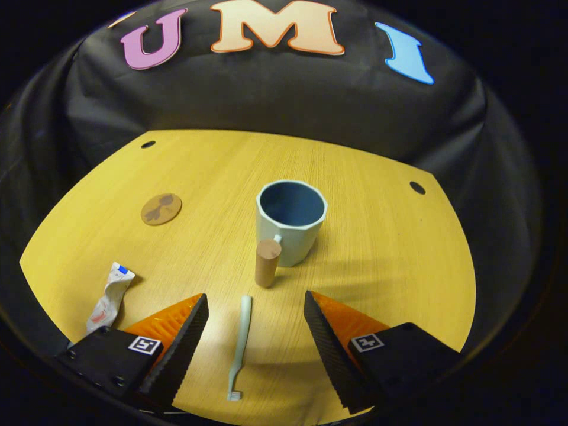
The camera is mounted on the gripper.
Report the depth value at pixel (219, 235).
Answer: 10.9 in
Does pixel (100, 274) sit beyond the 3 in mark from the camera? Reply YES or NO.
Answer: YES
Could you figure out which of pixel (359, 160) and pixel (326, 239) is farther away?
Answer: Pixel (359, 160)
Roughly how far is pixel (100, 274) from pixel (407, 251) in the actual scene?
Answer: 21.1 in
